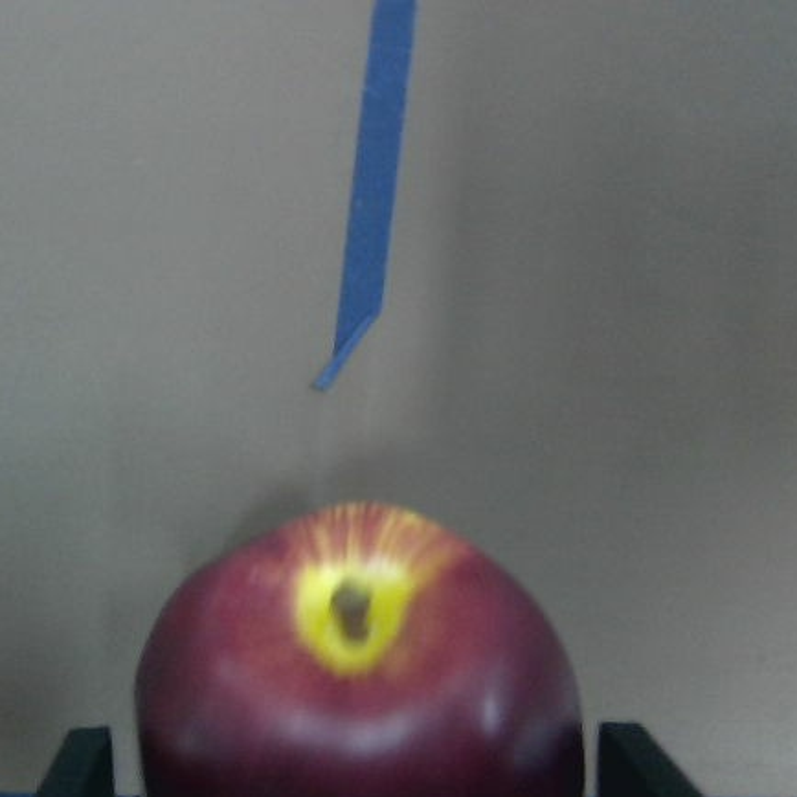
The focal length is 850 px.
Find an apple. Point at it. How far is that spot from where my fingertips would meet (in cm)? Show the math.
Where the fingertips would meet: at (350, 749), depth ≈ 16.0 cm
Apple: at (359, 711), depth ≈ 14.0 cm
Ahead = object depth - fingertip depth = 14.0 - 16.0 = -2.0 cm
Right of the fingertips ≈ 0.0 cm
Down from the fingertips ≈ -1.3 cm
Straight-line distance = √(ahead² + right² + down²) = √((-2.0)² + 0.0² + (-1.3)²) = 2.4 cm
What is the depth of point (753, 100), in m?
0.20
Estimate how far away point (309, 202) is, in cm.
18.7
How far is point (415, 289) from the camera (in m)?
0.19
